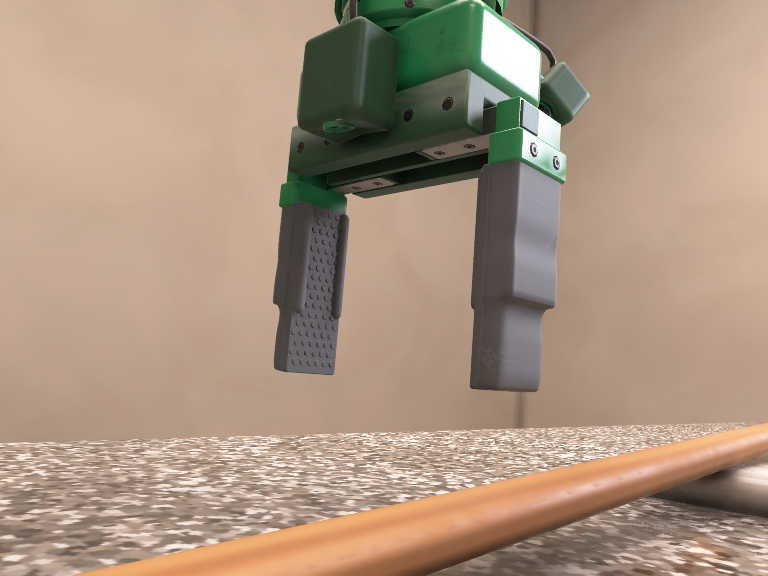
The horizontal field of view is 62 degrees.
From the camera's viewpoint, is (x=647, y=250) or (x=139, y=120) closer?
(x=139, y=120)

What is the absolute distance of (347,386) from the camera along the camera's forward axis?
179.1 cm

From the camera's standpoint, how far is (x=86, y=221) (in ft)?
4.248

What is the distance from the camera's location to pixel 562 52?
251.5cm

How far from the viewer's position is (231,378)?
4.994ft

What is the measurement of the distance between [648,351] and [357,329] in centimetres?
100.3

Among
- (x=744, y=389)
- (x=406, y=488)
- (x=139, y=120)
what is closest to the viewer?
(x=406, y=488)

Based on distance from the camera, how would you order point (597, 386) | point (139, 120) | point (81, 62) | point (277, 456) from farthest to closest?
point (597, 386), point (139, 120), point (81, 62), point (277, 456)

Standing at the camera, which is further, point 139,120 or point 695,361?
point 695,361

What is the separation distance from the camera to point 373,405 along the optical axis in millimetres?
1862

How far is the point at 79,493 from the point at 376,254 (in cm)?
168.2

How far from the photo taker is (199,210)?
148.1cm

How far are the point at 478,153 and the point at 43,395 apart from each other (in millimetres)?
1230

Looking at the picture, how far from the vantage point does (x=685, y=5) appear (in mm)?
2198

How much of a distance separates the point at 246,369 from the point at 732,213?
5.112 feet

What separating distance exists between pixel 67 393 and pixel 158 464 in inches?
42.86

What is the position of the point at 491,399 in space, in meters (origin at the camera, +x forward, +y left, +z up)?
(2.293, -0.387, -0.401)

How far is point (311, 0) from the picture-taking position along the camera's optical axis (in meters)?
1.759

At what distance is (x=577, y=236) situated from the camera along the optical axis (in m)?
2.357

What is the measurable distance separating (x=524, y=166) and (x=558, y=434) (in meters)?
0.501

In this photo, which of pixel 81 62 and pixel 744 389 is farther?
pixel 744 389

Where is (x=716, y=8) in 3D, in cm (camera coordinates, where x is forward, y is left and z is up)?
(212.3, -110.9, 93.2)

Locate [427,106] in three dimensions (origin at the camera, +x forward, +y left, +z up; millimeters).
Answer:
(222, -15, 63)
